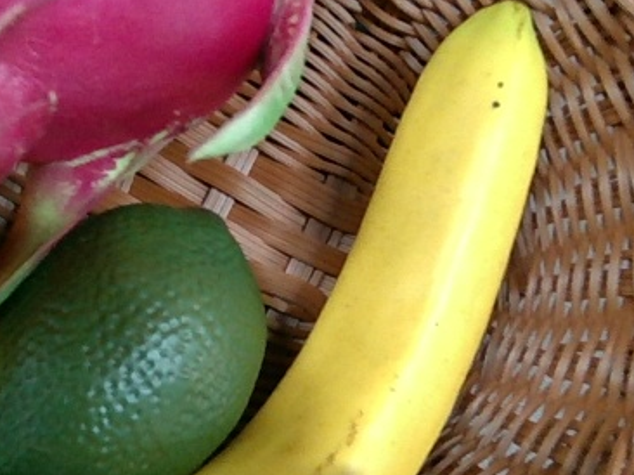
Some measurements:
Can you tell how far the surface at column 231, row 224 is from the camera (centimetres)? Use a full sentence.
The surface at column 231, row 224 appears at a camera distance of 20.6 cm.
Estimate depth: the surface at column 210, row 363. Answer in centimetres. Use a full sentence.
The estimated depth of the surface at column 210, row 363 from the camera is 14.2 cm.
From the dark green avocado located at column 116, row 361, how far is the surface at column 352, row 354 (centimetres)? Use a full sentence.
The Euclidean distance from the dark green avocado located at column 116, row 361 to the surface at column 352, row 354 measures 6.3 cm.
